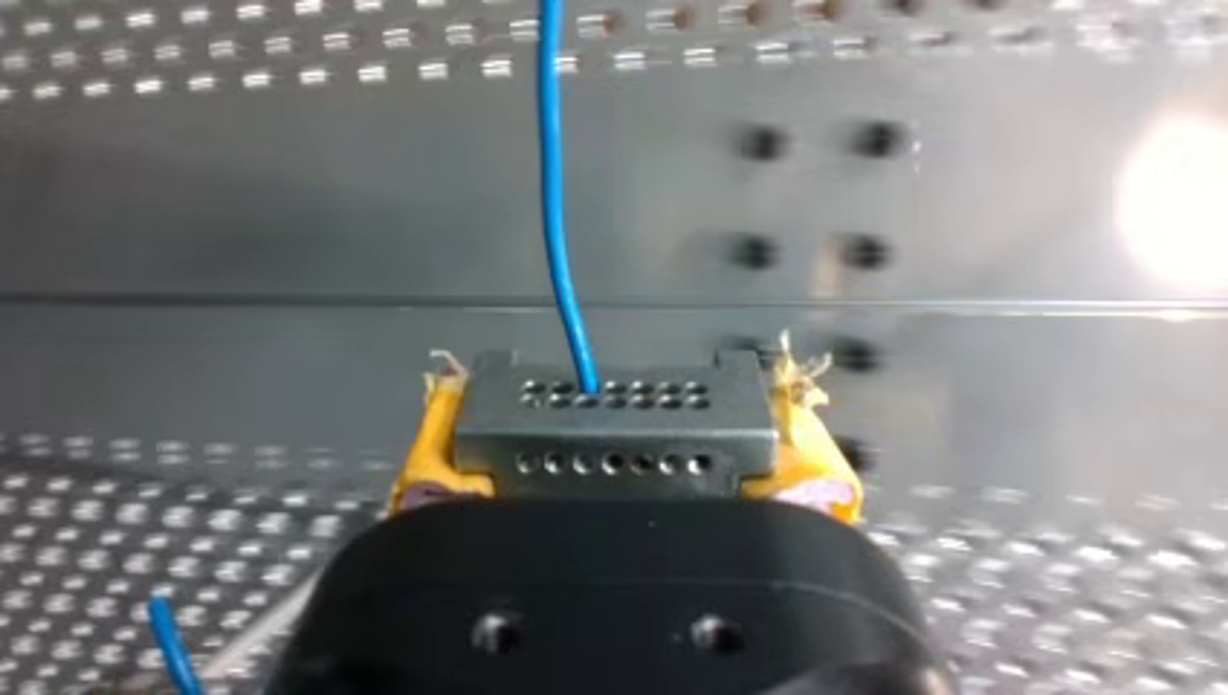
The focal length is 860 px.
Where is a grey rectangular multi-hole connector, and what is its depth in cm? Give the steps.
Position in the image: (670, 435)
Edges: (459, 424), (771, 424)
Span in pixels = 771 − 459 = 312 px
Physical span ≈ 4.1 cm
Depth = focal length × physical span ÷ span in pixels = 860 × 4.1 ÷ 312 = 11.3 cm
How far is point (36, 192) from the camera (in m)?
0.302
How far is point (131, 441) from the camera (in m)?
0.317
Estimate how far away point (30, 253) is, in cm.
30.8
